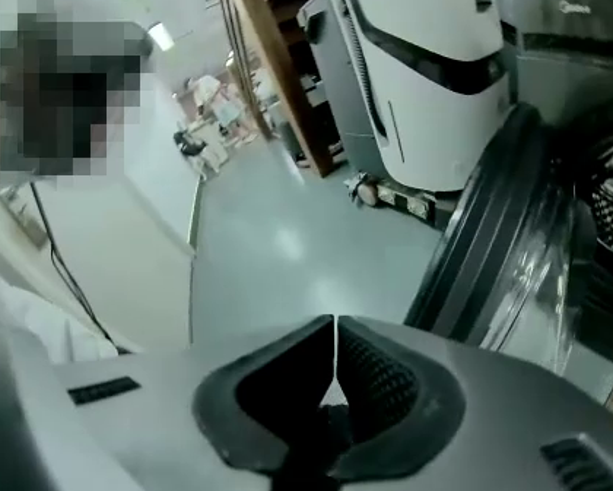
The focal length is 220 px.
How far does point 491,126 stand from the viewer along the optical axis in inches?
19.48

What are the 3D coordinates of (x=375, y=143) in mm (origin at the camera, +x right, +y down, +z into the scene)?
(268, -395, 770)

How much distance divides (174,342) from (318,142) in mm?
1491

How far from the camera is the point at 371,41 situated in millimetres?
461

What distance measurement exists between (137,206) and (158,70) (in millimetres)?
3241

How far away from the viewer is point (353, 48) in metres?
0.527

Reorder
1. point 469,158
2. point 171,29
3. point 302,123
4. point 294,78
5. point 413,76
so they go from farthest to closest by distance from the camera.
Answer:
point 171,29 > point 302,123 > point 294,78 > point 469,158 > point 413,76

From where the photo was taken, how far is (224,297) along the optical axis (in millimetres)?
1230

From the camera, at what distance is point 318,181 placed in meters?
1.627

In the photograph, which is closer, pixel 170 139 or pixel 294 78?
pixel 294 78

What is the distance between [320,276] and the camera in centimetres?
103.9

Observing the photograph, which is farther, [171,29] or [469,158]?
[171,29]

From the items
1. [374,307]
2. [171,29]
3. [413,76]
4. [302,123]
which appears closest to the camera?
[413,76]

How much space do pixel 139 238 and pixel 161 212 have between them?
489mm

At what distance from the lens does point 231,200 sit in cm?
215.1

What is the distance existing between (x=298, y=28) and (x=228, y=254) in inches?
69.20

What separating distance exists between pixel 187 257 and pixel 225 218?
20.21 inches

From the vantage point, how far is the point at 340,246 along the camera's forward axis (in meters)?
1.102

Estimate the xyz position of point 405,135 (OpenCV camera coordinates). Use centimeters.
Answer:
(32.8, -36.6, 62.8)

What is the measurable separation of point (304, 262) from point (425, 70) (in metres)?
0.970

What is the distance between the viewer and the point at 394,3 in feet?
1.089

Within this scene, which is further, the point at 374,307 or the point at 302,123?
the point at 302,123

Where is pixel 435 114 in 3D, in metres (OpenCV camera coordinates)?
(0.377, -0.377, 0.502)
